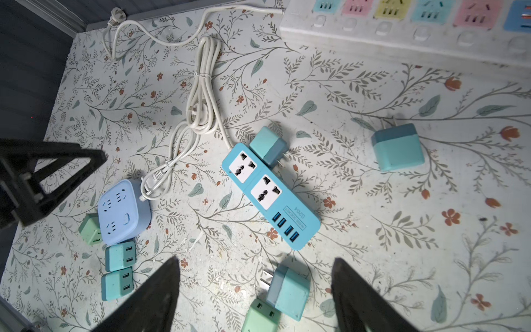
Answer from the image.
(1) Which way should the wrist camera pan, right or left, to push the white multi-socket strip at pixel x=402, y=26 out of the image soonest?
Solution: left
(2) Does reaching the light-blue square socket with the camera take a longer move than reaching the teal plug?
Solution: yes
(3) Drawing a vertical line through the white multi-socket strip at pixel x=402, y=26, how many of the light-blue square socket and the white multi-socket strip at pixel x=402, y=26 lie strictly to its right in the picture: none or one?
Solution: none
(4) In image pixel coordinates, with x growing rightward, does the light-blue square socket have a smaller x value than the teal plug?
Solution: yes
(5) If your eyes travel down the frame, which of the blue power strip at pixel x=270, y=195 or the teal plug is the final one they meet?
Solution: the teal plug
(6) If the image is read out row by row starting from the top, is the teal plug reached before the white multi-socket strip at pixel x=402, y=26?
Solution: no
